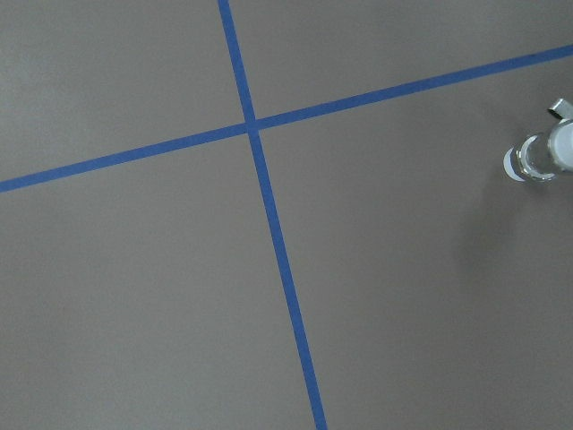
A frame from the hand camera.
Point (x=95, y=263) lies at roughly 0.389 metres from the camera.
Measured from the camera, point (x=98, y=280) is 0.389 metres away.
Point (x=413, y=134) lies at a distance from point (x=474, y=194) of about 0.079 metres.
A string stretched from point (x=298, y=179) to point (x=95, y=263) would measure 0.206 metres.
